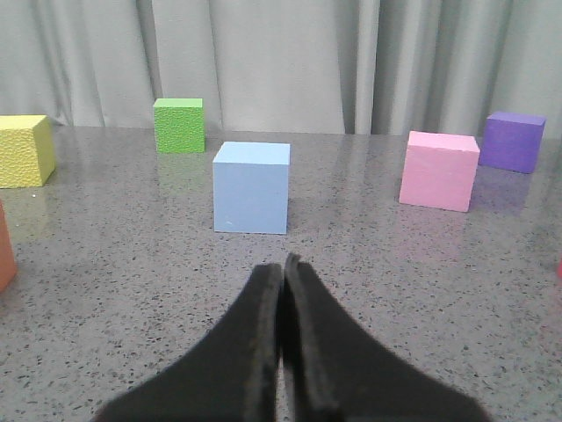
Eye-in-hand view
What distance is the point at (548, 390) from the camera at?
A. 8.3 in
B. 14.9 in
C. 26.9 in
A. 8.3 in
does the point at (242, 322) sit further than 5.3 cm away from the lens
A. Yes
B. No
A. Yes
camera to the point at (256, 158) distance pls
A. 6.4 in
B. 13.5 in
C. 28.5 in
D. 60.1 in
B. 13.5 in
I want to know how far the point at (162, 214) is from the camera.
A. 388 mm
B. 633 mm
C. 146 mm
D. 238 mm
A. 388 mm
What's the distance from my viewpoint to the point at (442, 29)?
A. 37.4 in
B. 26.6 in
B. 26.6 in
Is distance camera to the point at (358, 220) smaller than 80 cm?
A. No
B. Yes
B. Yes
